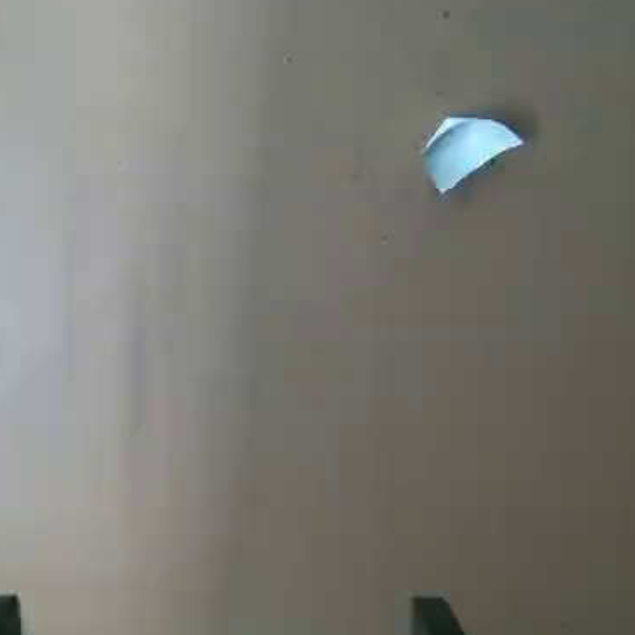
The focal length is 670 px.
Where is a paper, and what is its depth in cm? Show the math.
Position in the image: (466, 147)
Endpoints: (448, 115), (481, 166)
Span in the image = sqrt((481 - 448)**2 + (166 - 115)**2) = 61 px
Physical span ~ 4.7 cm
Distance = focal length * physical span / span in the image = 670 * 4.7 / 61 = 51.6 cm
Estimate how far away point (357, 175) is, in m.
0.534
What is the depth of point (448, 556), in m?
0.624
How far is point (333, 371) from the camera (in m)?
0.579
